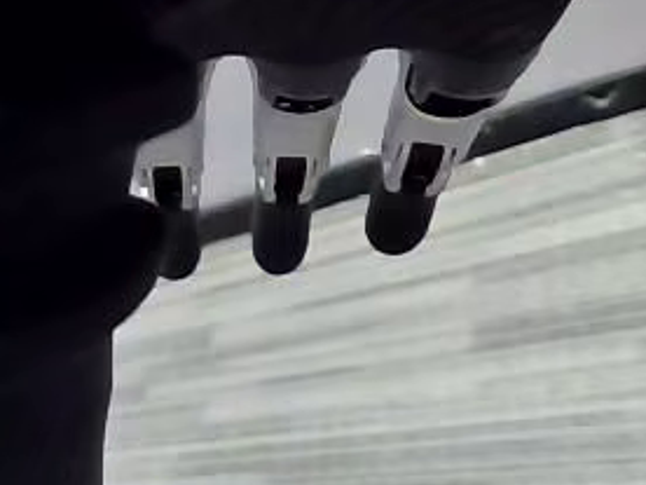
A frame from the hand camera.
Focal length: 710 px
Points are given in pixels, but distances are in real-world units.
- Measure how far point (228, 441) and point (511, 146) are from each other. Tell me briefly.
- The straight-line distance between point (228, 441) and point (511, 146) is 491 mm.
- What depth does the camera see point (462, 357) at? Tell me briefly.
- Along the camera's viewing axis, point (462, 357) is 801 mm out.
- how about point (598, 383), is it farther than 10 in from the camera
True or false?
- true
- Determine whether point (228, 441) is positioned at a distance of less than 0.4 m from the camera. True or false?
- false
